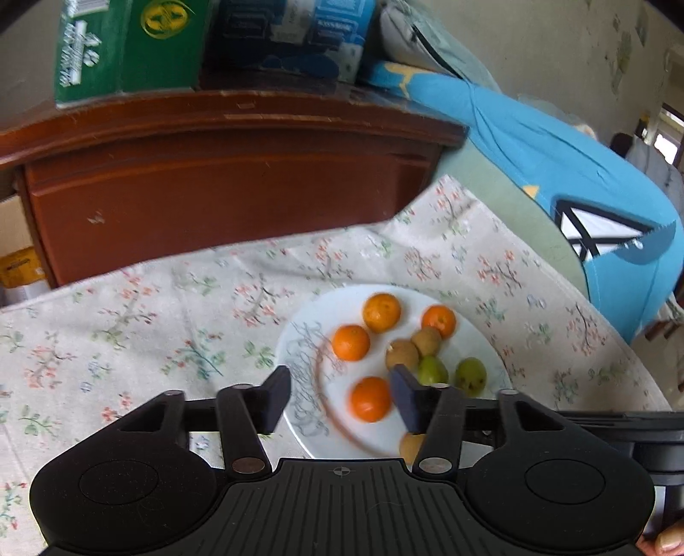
* **the surface at x=394, y=127 observed depth:** 11 inches
* **viewer distance to the surface at x=363, y=324:** 11 inches
* **the surface at x=394, y=127–the surface at x=328, y=141 distance:** 3 inches
* **extra depth of the surface at x=328, y=141 over the surface at x=125, y=164:** 3 inches
* **sensor-to-surface at x=237, y=377 distance:** 9 inches
* **spatial distance the surface at x=78, y=188 to the surface at x=125, y=164:** 2 inches
